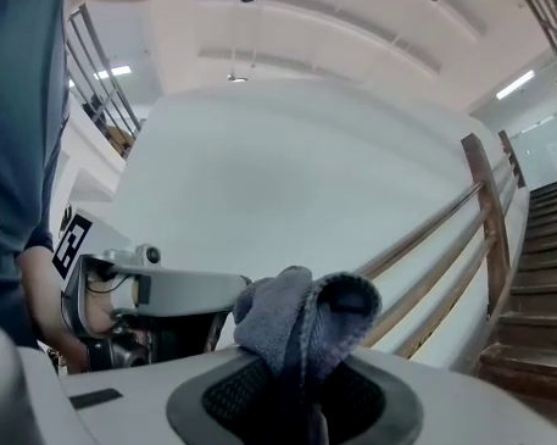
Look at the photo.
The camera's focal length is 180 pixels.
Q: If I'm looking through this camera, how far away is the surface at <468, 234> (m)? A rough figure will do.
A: 0.70m.
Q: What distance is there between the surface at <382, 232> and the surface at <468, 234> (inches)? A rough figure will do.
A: 24in.
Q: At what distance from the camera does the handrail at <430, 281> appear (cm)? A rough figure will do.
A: 55cm.
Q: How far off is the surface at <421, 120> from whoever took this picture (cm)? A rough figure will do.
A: 99cm.
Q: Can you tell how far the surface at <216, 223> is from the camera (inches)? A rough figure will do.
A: 23in.
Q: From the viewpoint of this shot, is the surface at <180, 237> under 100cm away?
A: Yes.
